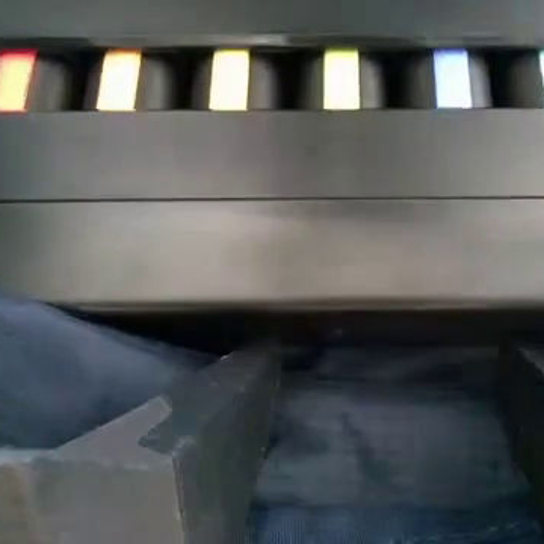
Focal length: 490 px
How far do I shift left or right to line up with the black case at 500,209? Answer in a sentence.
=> The side-to-side move that centers the gripper on the black case at 500,209 is 1.7 centimetres to the right.
